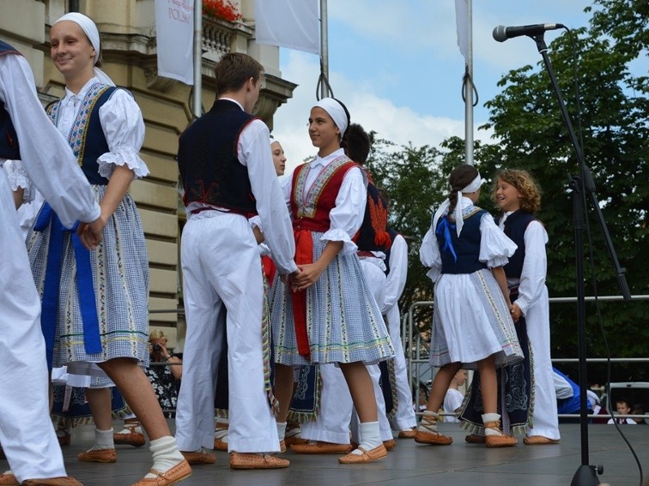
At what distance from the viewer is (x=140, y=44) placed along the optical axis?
805 inches

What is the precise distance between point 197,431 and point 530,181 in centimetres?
387

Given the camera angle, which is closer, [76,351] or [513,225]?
[76,351]

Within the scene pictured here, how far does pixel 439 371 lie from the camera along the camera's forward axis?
28.6 feet

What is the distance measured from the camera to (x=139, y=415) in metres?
4.87

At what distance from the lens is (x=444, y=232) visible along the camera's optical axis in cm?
865

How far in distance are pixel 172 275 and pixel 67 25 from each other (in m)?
15.4

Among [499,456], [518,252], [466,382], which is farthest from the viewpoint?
[466,382]

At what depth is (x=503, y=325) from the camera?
27.7ft

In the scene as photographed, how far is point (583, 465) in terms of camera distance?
505 cm

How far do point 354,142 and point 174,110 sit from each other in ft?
44.6

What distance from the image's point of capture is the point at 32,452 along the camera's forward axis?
4.16 metres

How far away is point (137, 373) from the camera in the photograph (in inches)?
195

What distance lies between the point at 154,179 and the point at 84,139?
1530 centimetres

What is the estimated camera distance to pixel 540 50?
5.70m

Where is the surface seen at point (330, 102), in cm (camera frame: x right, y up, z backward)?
(4, 80, -704)

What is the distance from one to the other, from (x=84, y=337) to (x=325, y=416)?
273 cm

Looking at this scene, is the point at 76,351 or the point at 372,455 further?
the point at 372,455

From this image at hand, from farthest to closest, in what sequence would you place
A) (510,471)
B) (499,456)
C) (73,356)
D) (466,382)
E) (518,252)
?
(466,382) → (518,252) → (499,456) → (510,471) → (73,356)

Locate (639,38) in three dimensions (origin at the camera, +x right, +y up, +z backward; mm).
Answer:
(7671, 5002, -30078)

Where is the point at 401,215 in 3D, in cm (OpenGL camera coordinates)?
(257, 92, -4134)

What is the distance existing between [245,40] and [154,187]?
178 inches
